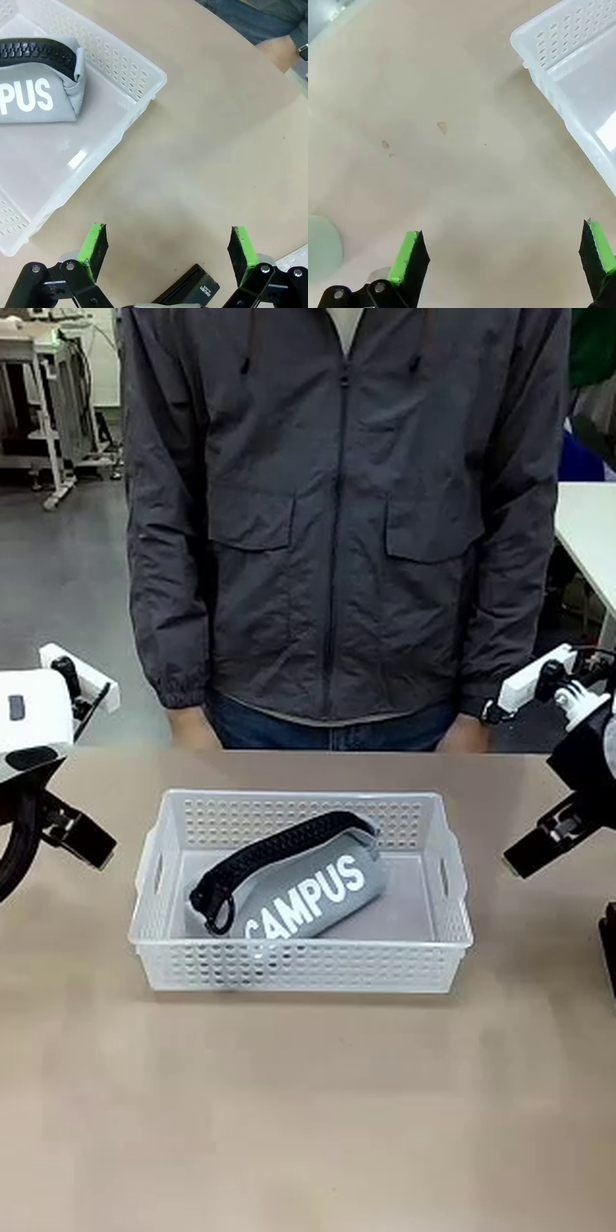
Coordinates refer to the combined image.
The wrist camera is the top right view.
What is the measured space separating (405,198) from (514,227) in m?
0.105

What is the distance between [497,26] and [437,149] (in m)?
0.136

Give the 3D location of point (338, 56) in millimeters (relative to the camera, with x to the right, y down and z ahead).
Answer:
(-151, -117, 308)

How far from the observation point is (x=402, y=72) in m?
0.282

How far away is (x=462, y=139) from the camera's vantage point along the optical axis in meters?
0.258

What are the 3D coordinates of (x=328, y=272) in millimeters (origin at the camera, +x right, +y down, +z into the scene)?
(-141, 122, 257)

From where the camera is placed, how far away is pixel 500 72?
10.12 inches

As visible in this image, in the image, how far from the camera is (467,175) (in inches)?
9.98

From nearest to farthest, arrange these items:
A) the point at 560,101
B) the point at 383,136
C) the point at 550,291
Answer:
the point at 560,101, the point at 550,291, the point at 383,136

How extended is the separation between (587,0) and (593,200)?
6.55 inches

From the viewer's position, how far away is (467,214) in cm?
24.9

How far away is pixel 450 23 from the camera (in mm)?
276

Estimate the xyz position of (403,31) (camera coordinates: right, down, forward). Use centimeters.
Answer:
(-6.6, -13.4, 28.9)

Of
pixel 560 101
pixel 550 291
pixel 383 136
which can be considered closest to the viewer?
pixel 560 101

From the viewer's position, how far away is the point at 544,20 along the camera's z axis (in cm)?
17.8

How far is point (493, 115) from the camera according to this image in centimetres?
25.4

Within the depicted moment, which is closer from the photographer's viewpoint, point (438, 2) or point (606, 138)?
point (606, 138)

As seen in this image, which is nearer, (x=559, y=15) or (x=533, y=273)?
(x=559, y=15)

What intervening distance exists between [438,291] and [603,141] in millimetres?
205

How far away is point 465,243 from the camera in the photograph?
0.247m

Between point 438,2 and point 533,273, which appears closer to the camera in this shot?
point 533,273

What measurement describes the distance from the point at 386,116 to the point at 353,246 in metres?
0.139

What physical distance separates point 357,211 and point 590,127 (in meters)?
0.241
